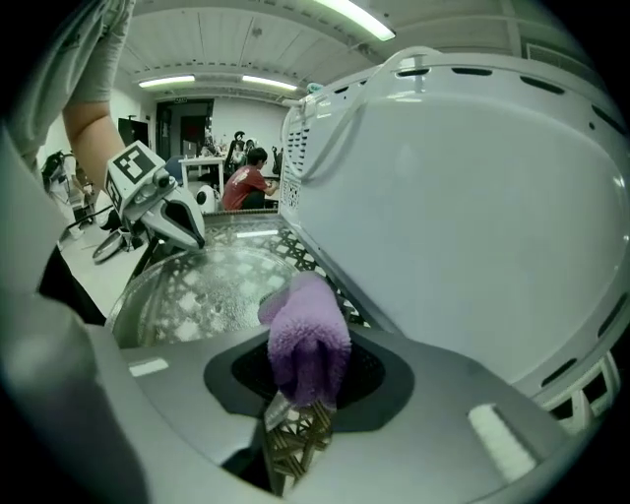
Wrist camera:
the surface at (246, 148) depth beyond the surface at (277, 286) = 2492 mm
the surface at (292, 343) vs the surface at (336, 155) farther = The surface at (336, 155)
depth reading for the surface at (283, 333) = 67 mm
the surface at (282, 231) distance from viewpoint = 355 mm
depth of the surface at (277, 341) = 66 mm
